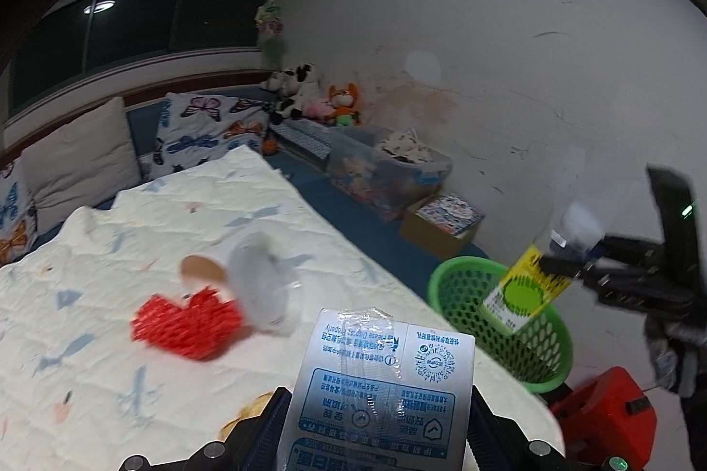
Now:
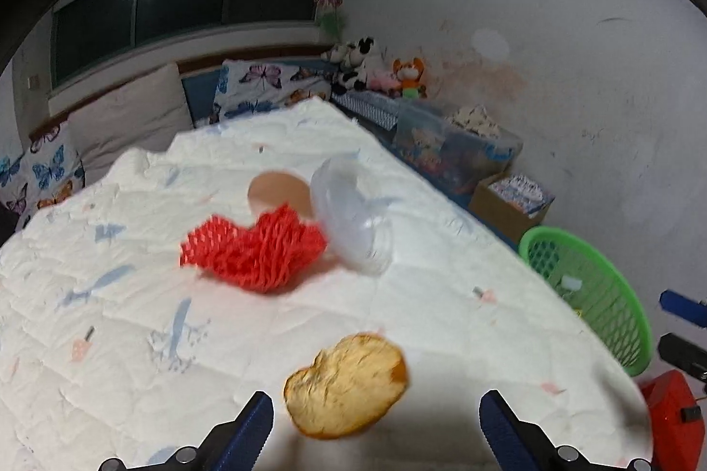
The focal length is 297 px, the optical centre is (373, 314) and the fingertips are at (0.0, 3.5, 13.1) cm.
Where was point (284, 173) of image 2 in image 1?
[205, 257]
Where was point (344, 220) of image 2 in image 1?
[257, 291]
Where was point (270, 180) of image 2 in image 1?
[196, 261]
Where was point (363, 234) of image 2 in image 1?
[275, 300]
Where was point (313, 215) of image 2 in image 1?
[231, 291]
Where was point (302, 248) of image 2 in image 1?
[223, 325]
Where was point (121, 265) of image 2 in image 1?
[84, 333]
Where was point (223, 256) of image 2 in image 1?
[165, 335]
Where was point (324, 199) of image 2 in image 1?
[238, 279]
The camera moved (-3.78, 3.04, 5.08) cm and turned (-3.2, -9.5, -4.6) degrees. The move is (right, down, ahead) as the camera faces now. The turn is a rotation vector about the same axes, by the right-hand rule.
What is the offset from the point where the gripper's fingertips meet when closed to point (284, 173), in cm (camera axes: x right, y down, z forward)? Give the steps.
Match in image 1: (205, 257)
Lens distortion: too large to triangulate
Depth ≈ 19.2 cm
Right of the camera ≈ -6.6 cm
Down from the camera ≈ -10.3 cm
Offset = (right, down, depth) - fingertips = (-6.6, -10.3, 19.2) - (0.0, 3.5, 13.1) = (-6.6, -13.8, 6.1) cm
Between the fingers? no
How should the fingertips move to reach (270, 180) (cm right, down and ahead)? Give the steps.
Match in image 1: (196, 261)
Lens distortion: too large to triangulate
Depth ≈ 20.2 cm
Right of the camera ≈ -8.0 cm
Down from the camera ≈ -10.4 cm
Offset = (right, down, depth) - fingertips = (-8.0, -10.4, 20.2) - (0.0, 3.5, 13.1) = (-8.0, -13.9, 7.1) cm
Between the fingers? no
